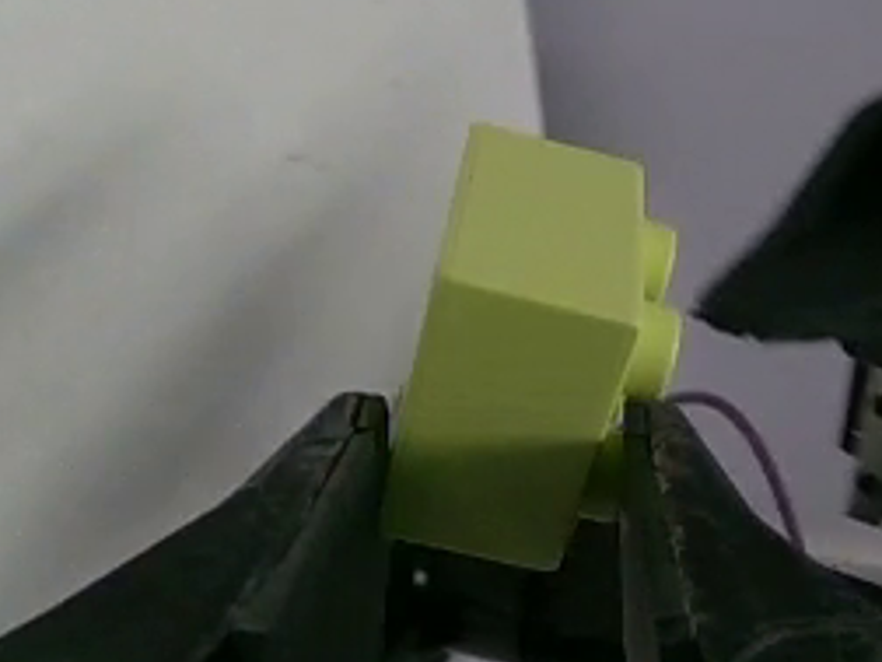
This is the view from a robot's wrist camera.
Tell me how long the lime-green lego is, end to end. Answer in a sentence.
The length of the lime-green lego is about 4.3cm.

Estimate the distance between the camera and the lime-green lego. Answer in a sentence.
The depth of the lime-green lego is 12.6cm.

